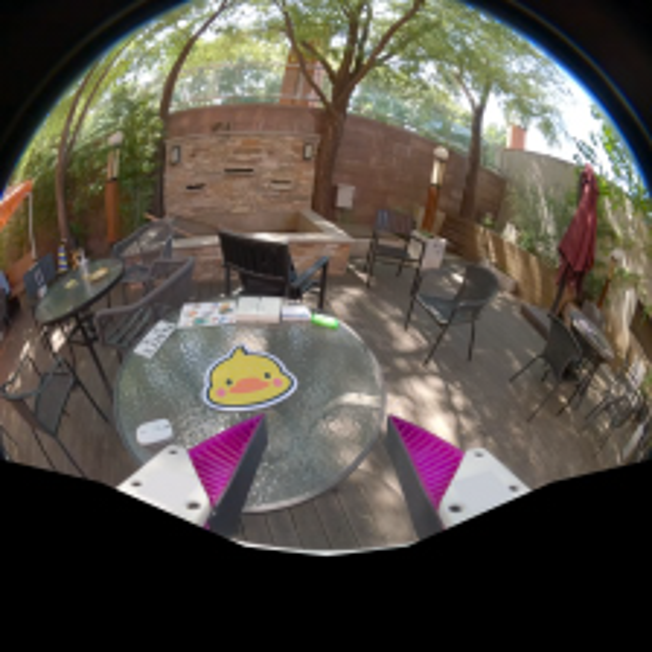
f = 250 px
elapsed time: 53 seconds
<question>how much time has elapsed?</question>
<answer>53 seconds have elapsed.</answer>
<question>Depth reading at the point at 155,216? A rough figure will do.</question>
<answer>10 ft</answer>
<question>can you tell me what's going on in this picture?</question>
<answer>a gripper with pink ridged fingers is reaching toward a glass table with a yellow duck-face cutout on it, on an outdoor patio with chairs, trees and a wall behind.</answer>
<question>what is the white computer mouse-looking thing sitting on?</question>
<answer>it's on the round glass table, near the left gripper finger.</answer>
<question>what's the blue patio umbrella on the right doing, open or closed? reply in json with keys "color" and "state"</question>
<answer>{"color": "dark red, not blue", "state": "closed"}</answer>
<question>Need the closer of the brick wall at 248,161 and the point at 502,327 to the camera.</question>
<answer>The point at 502,327</answer>
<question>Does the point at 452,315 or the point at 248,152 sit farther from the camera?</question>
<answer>The point at 248,152</answer>
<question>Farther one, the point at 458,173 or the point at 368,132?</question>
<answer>The point at 458,173</answer>
